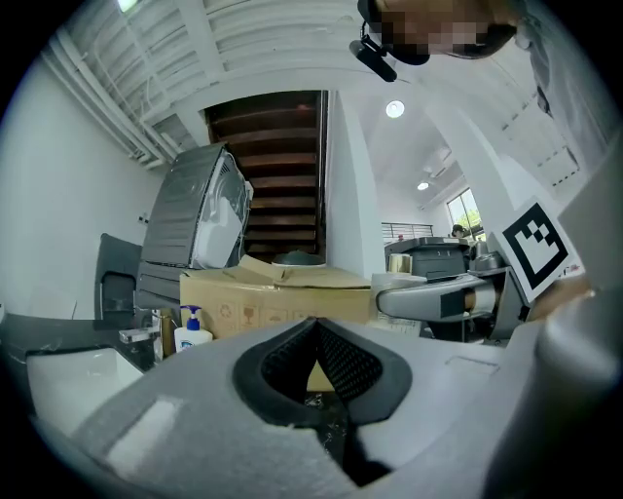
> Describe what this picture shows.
A fisheye view from a gripper shows a white-walled room with a cardboard box, a pump bottle, a dark staircase seen from below, and a person leaning in at the top right.
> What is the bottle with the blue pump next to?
It is next to the cardboard box.
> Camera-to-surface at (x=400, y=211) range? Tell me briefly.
It's about 6.74 meters away.
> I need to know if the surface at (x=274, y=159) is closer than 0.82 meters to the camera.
no
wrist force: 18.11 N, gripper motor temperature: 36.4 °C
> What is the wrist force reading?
The wrist force reading is 18.11 N.
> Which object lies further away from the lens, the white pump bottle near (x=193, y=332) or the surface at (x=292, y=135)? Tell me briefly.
The surface at (x=292, y=135) is further away.
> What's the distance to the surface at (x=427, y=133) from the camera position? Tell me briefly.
Depth: 3.30 meters.
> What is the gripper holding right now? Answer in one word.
Nothing
